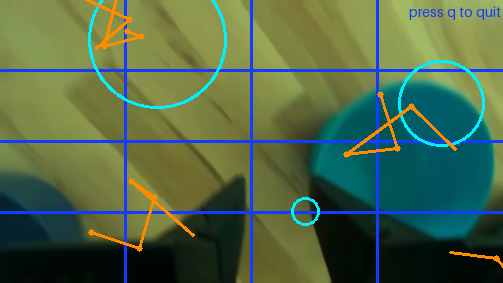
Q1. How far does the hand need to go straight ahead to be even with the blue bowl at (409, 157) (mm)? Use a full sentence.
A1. In the gripper's forward direction, the gap from the tips to the blue bowl at (409, 157) measures 75 mm.

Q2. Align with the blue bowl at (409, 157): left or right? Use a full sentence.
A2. For alignment with the blue bowl at (409, 157), the direction of travel is right.

